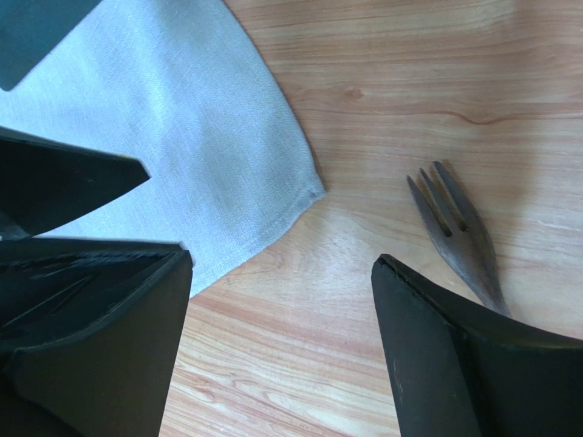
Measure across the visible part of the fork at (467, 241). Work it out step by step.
Physical size ≈ 2.3 cm
Edge pixels: (440, 255), (487, 231)
Apparent size = √((487 − 440)² + (255 − 231)²) = 53 px
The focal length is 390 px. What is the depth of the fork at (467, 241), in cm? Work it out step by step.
Depth = focal length × physical size ÷ apparent size = 390 × 2.3 ÷ 53 = 16.9 cm
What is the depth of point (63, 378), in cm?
6.6
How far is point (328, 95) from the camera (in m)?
0.205
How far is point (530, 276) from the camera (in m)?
0.173
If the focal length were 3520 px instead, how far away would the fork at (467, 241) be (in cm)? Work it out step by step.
Depth = focal length × physical size ÷ apparent size = 3520 × 2.3 ÷ 53 = 152.8 cm
